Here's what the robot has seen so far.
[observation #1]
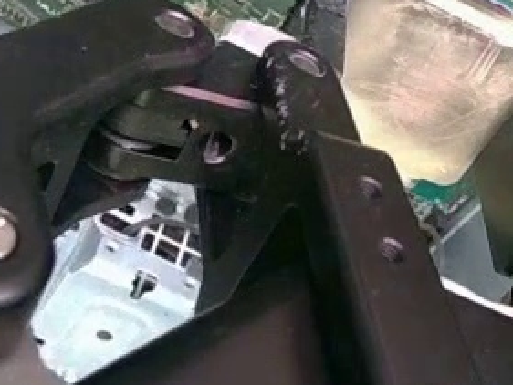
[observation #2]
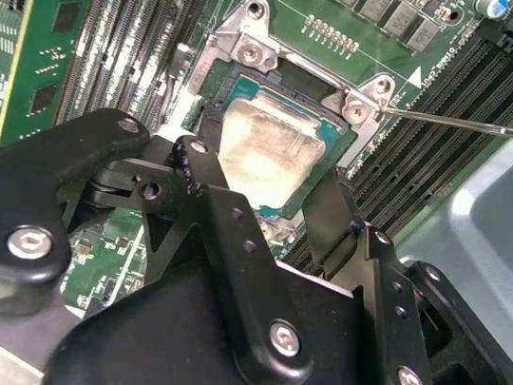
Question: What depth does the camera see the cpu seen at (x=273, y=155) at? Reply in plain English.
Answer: The distance between the lens and the cpu seen at (x=273, y=155) is 15.0 cm.

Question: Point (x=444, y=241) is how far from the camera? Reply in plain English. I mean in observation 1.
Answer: Judging by eye, point (x=444, y=241) is 33.6 cm from the camera.

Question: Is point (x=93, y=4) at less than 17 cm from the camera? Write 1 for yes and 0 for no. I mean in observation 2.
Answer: 1

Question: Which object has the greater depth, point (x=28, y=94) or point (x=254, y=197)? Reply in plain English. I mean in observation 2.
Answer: Depth comparison of point (x=28, y=94) and point (x=254, y=197): the farther is point (x=254, y=197).

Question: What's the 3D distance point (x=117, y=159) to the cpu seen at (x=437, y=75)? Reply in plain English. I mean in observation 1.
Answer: Taking depth into account, point (x=117, y=159) and the cpu seen at (x=437, y=75) are 6.9 cm apart.

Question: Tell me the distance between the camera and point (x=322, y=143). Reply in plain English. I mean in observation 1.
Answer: Measured from the camera, point (x=322, y=143) is 9.0 cm away.

